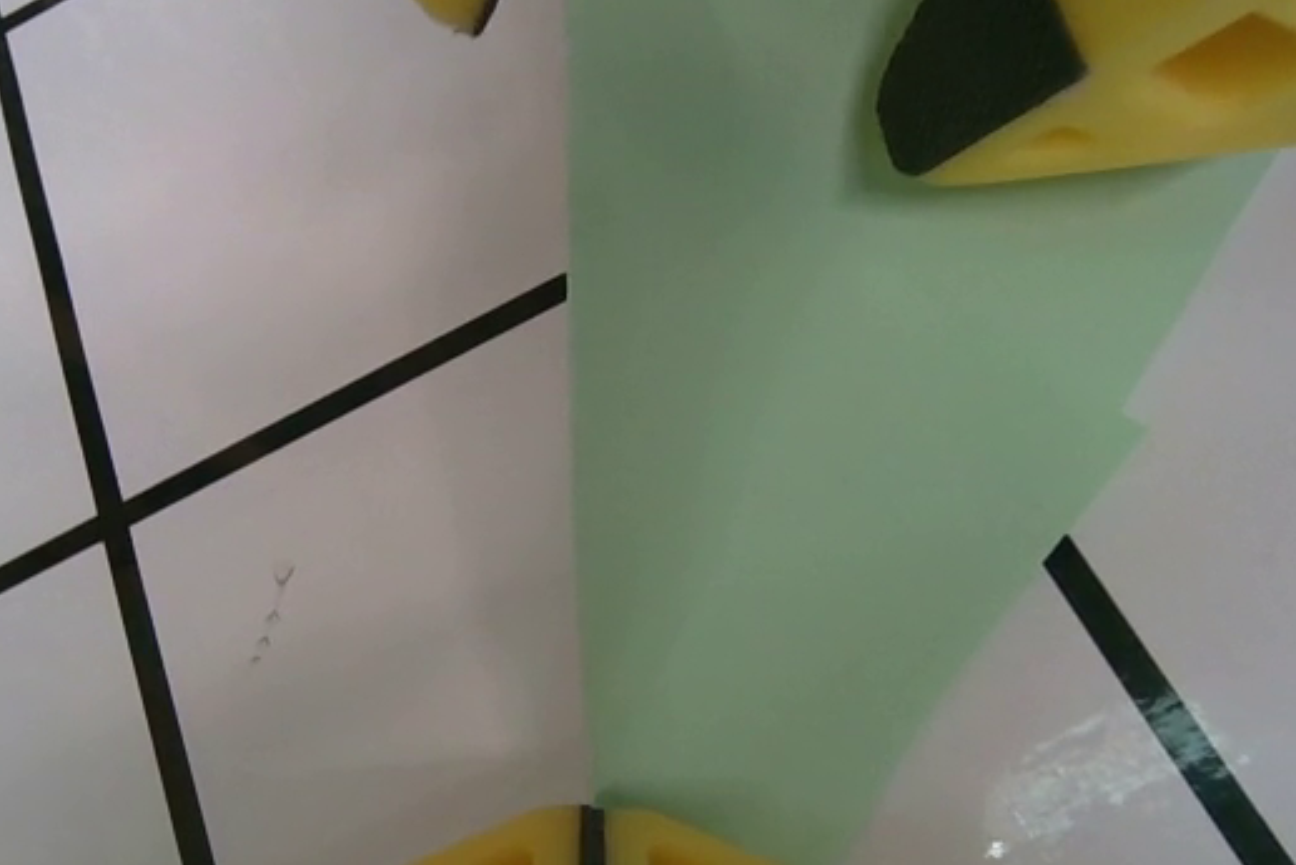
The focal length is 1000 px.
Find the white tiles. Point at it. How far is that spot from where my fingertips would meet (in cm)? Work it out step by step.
Where the fingertips would meet: pixel (594, 860), depth ≈ 9.4 cm
White tiles: pixel (284, 269), depth ≈ 13.8 cm
Forward = object depth − fingertip depth = 13.8 − 9.4 = 4.4 cm
Right of the fingertips ≈ -4.2 cm
Down from the fingertips ≈ -6.6 cm
Straight-line distance = √(forward² + right² + down²) = √(4.4² + (-4.2)² + (-6.6)²) = 9.0 cm
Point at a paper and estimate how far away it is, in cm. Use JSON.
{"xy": [810, 445], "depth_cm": 10.9}
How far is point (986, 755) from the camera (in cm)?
9.8
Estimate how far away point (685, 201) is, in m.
0.121
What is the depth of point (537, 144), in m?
0.135
